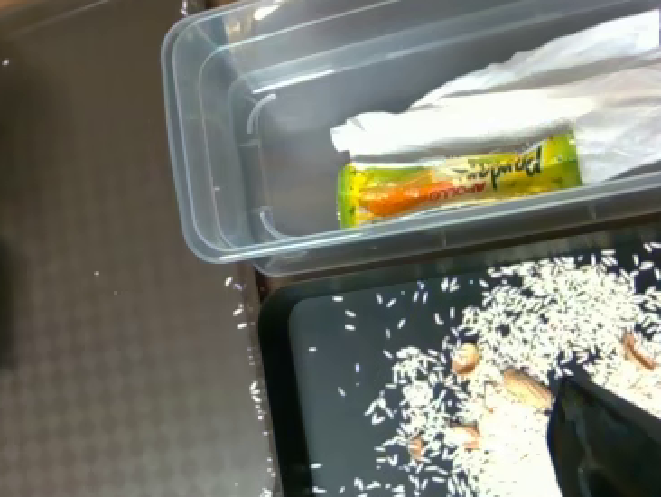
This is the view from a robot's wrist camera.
Operator: Is the napkin @ (586, 78) sitting left or right of the fingertips?
Robot: right
Operator: How far does the arm still need to advance before the fingertips are even with the napkin @ (586, 78)?
Robot: 0.265 m
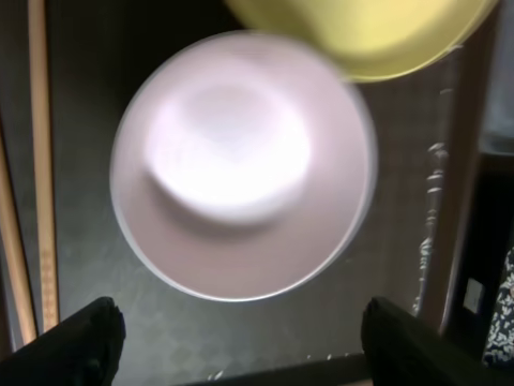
Operator: How far does the arm still need to advance before the fingertips are even with the round white bowl @ (240, 161)?
Robot: 0.112 m
